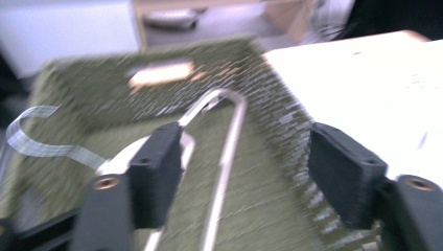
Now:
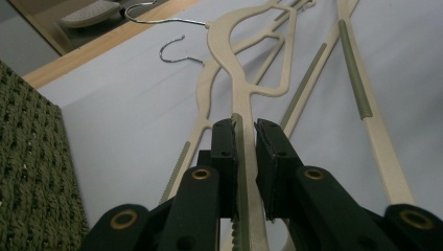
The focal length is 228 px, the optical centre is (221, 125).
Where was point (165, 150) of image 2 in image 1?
hidden
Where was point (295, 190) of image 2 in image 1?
on the gripper
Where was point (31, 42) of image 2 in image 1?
[125, 23]
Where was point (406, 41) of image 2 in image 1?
out of view
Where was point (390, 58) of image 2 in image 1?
out of view
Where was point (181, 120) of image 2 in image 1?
hidden
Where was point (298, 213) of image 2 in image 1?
on the gripper
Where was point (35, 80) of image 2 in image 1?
hidden
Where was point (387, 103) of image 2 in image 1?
out of view
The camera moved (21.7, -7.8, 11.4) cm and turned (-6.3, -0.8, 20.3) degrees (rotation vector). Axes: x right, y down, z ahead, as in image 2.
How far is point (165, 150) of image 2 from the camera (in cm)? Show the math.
Same point in image 1: hidden, so can't triangulate
Depth by eye ~ 21.9 cm
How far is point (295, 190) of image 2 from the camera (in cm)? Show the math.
Same point in image 1: it moves with the camera, so can't triangulate
Depth by eye ~ 7.2 cm
